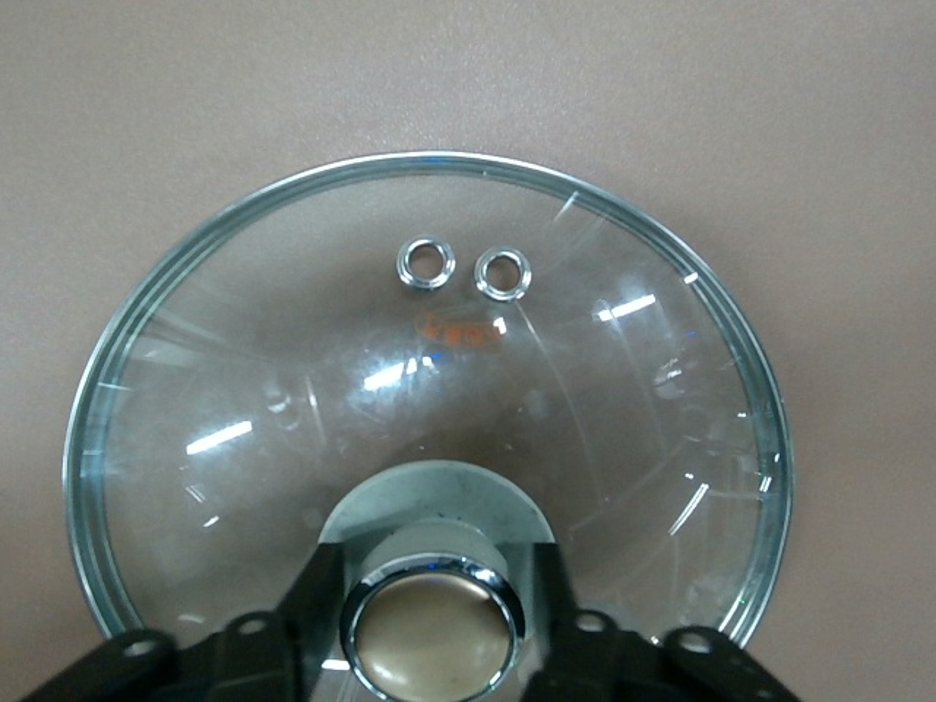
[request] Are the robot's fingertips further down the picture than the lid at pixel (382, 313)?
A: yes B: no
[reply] A
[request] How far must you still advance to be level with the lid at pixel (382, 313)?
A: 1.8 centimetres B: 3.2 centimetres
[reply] A
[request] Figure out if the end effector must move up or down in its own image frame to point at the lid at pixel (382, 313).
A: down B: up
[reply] B
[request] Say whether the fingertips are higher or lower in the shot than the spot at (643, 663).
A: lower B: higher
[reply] B
